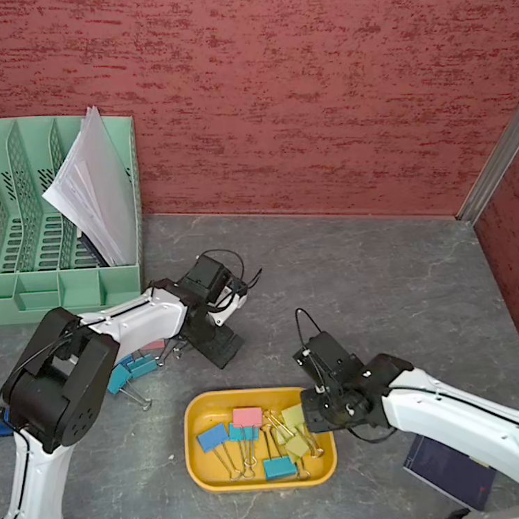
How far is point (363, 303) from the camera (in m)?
1.082
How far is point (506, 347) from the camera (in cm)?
101.3
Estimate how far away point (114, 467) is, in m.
0.856
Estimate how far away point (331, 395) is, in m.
0.721
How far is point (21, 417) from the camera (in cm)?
56.0
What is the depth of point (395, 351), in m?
1.005
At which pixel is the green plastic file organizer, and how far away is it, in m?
(33, 253), 1.134 m
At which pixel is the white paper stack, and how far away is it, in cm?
(93, 186), 95.7 cm
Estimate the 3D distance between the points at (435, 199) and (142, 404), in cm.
85.4
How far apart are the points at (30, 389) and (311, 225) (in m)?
0.848
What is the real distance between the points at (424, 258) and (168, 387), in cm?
66.1
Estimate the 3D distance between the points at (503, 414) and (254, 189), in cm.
80.1
